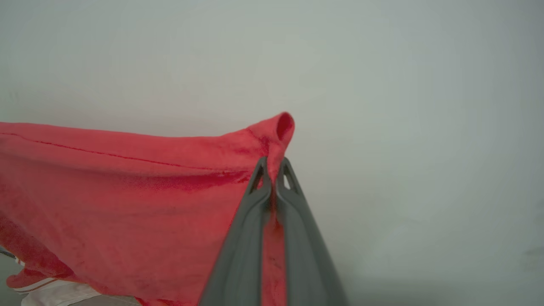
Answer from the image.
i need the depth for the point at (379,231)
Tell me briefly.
Around 11.9 inches.
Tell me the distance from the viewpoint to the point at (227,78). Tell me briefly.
Its depth is about 8.5 inches.
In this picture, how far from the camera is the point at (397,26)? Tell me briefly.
Roughly 6.9 inches.
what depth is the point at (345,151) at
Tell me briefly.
Maybe 9.6 inches.
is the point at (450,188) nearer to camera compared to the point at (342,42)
no
